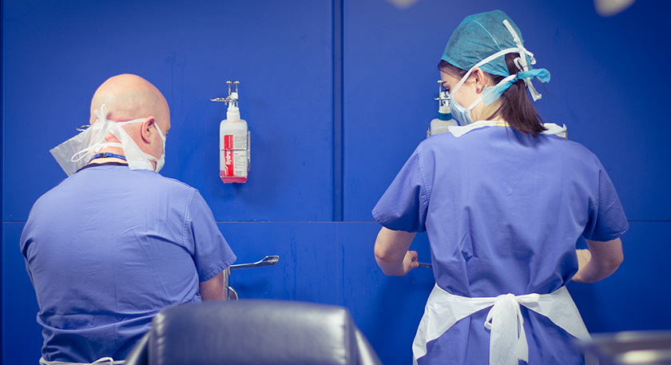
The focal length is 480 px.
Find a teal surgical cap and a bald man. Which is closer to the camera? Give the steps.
Teal surgical cap: pixel (492, 52), depth ≈ 116.5 cm
Bald man: pixel (119, 235), depth ≈ 104.7 cm
Compare the depths: 104.7 < 116.5
Answer: bald man
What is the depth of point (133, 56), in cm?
154.5
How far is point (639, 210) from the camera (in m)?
1.537
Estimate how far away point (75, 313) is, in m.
1.049
